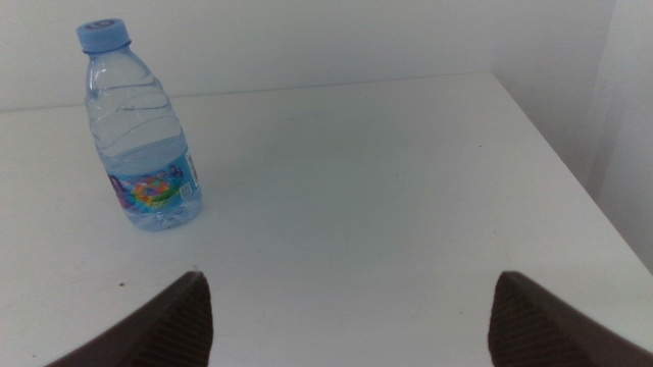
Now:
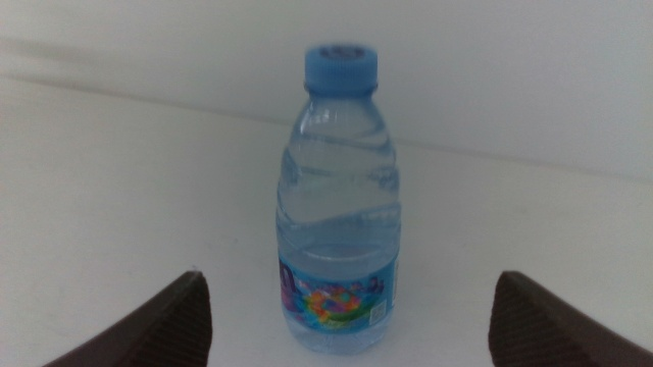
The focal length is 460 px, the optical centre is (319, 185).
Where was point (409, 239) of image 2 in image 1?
[215, 155]
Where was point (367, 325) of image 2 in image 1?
[181, 200]
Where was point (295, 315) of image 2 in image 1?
[131, 209]
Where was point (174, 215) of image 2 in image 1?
[23, 187]
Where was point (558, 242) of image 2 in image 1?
[315, 131]
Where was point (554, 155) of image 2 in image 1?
[313, 78]
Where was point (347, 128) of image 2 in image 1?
[119, 72]
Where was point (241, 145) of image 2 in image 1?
[68, 126]
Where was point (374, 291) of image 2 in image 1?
[176, 175]
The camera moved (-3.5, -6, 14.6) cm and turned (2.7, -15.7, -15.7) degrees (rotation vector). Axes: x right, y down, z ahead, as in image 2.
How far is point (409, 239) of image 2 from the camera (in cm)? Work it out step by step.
Match in image 1: (215, 155)
Lens distortion: small
With the camera's turn undone = (215, 155) rotated by (-2.7, 15.7, 15.7) degrees = (350, 168)
Parallax in y = 168 - 239 = -71 px
Pixels from centre = 168 - 185 = -17 px
Depth = (focal length * move down - pixels from centre * move ahead) / parallax = (460 * (-6) - (-17) * 14.6) / (-71) = (-2760 - (-248.2)) / (-71) = -2511.8 / (-71) = 35.4 cm
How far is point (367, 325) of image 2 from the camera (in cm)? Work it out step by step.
Match in image 1: (181, 200)
Lens distortion: small
With the camera's turn undone = (181, 200) rotated by (-2.7, 15.7, 15.7) degrees = (308, 201)
Parallax in y = 201 - 325 = -124 px
Pixels from centre = 201 - 185 = 16 px
Depth = (focal length * move down - pixels from centre * move ahead) / parallax = (460 * (-6) - 16 * 14.6) / (-124) = (-2760 - 233.6) / (-124) = -2993.6 / (-124) = 24.1 cm
